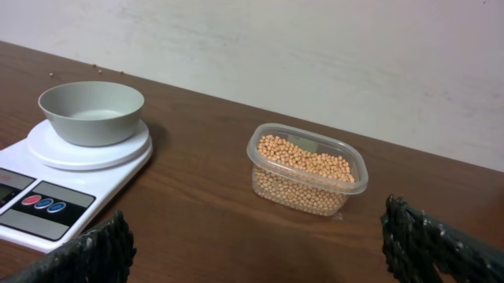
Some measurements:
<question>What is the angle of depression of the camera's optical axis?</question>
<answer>Around 31 degrees</answer>
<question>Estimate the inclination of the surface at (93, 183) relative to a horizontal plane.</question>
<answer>Around 3 degrees</answer>
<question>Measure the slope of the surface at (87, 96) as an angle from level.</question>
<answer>Around 77 degrees</answer>
